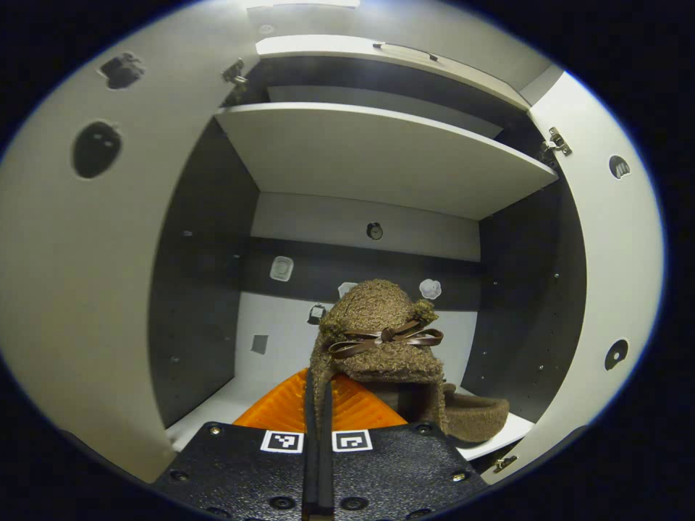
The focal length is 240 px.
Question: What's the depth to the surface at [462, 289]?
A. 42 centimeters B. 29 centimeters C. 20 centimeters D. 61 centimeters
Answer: A

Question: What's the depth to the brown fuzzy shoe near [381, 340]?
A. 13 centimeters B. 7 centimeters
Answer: A

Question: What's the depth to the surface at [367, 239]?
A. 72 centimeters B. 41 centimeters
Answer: B

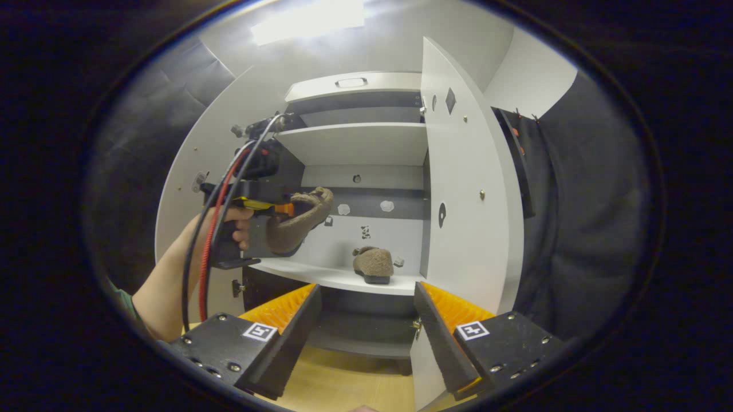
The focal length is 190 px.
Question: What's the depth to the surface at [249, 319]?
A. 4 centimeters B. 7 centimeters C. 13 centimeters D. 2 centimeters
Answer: B

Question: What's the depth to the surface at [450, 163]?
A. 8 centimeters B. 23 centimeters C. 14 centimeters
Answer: B

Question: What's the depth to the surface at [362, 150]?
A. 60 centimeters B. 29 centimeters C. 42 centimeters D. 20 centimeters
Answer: A

